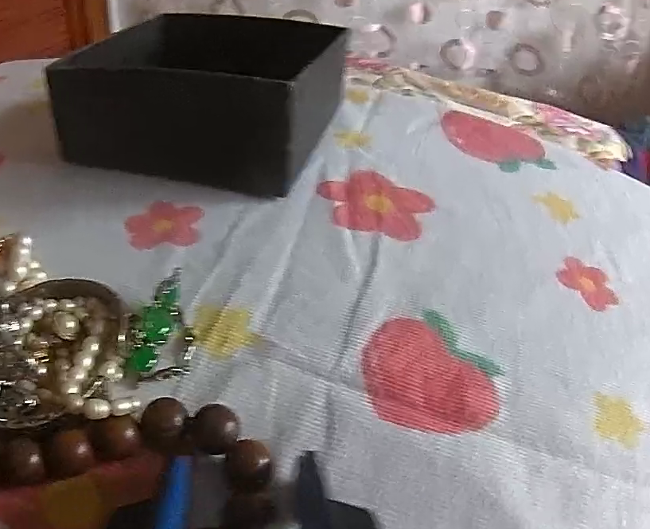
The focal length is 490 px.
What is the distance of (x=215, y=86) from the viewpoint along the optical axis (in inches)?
7.57

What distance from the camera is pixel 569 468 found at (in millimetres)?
136

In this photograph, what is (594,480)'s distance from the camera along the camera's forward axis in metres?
0.13

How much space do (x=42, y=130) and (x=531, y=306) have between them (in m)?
0.29

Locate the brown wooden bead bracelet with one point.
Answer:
[94, 435]

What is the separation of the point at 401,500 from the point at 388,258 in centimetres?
10.3

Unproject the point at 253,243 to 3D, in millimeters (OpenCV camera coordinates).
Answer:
(-29, -9, 198)

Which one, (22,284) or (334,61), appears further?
(334,61)

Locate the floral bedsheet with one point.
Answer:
(484, 256)

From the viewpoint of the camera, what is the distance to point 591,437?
0.479 feet

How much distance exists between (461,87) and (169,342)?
1292mm

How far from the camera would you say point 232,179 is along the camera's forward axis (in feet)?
0.72

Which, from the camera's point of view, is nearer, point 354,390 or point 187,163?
point 354,390

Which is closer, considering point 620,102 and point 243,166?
point 243,166

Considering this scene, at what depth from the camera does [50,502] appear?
10.5 centimetres

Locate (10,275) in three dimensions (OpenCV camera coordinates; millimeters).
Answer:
(-116, 0, 156)

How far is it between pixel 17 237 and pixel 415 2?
2007 mm

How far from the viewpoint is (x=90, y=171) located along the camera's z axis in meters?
0.23

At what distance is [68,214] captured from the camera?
20.2cm
